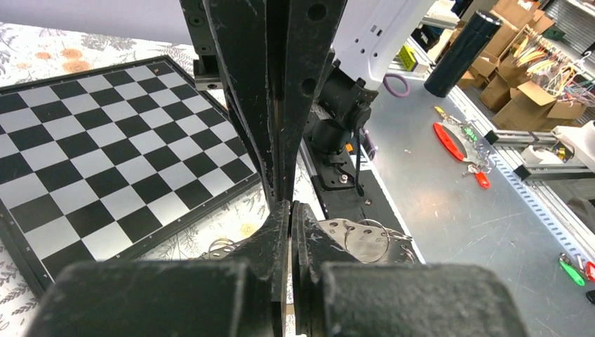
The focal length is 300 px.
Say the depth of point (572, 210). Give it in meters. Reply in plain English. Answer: Roughly 0.66 meters from the viewpoint.
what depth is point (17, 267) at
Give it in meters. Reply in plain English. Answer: Approximately 0.28 meters.
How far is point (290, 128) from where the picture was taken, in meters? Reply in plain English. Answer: It's roughly 0.14 meters from the lens.
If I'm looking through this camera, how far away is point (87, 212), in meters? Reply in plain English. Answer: 0.33 meters.
